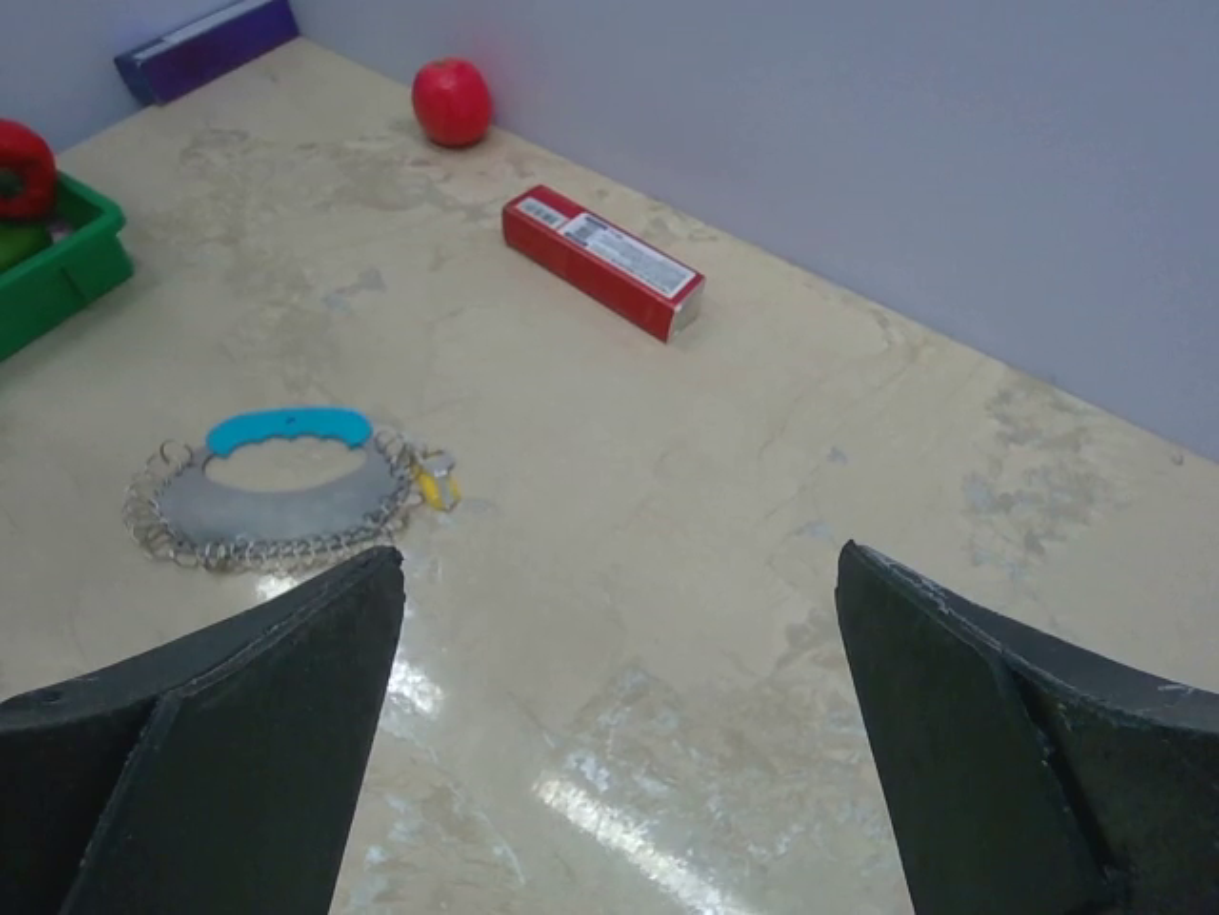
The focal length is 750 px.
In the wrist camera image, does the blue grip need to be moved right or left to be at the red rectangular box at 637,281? right
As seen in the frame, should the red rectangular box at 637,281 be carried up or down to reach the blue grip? down
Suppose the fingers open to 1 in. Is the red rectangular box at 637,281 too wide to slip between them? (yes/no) yes
